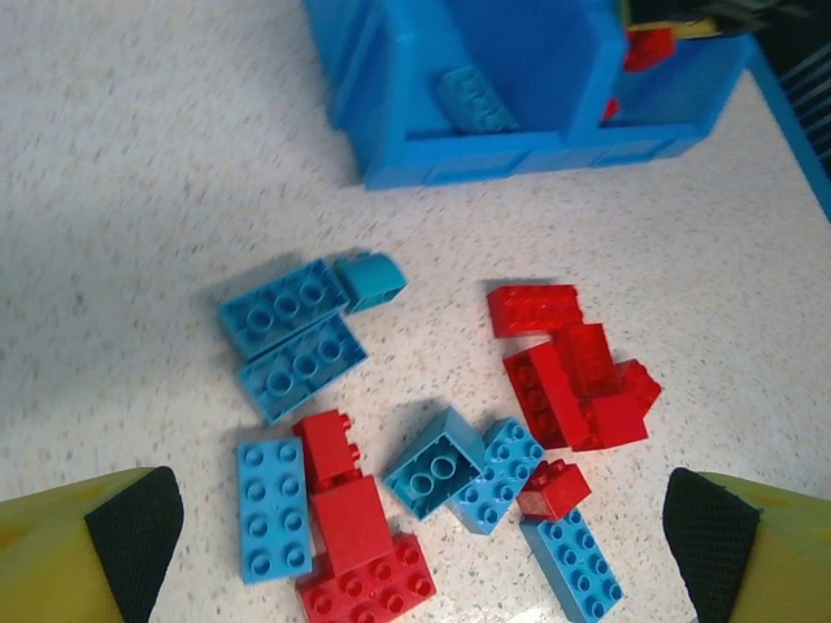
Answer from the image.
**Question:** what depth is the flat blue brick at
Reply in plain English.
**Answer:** The camera sees the flat blue brick at a depth of 9.5 inches.

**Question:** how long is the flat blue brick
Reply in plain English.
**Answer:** Measured end to end, the flat blue brick is approximately 2.5 inches.

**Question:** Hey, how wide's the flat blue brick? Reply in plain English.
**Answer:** The estimated width of the flat blue brick is 1.3 inches.

